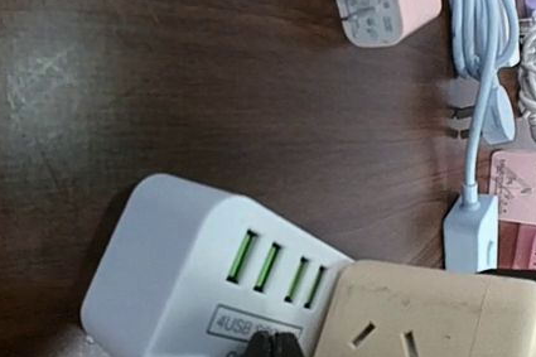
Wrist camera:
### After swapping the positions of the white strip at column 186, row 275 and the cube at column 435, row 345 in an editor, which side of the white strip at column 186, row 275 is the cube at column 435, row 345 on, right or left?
left

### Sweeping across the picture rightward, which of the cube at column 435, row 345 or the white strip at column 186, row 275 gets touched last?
the cube

